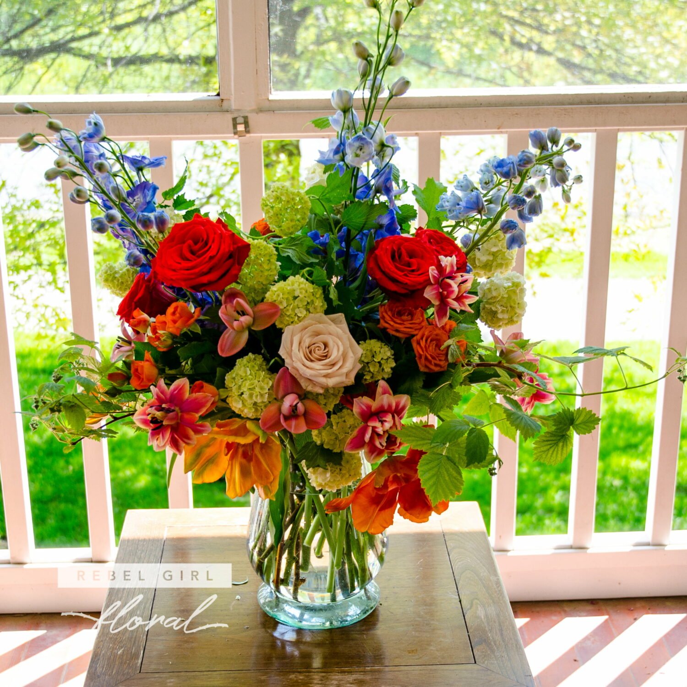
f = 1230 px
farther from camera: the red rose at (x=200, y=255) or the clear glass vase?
The clear glass vase
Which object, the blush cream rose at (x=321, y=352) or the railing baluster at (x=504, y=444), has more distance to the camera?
The railing baluster
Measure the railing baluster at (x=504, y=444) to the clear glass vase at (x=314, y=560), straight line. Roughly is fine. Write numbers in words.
Sixty-three centimetres
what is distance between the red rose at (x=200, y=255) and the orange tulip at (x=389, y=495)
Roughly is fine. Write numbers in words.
Twenty-eight centimetres
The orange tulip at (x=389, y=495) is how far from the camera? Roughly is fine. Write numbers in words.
One hundred nine centimetres
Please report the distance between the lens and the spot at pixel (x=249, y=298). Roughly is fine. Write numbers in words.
One hundred five centimetres
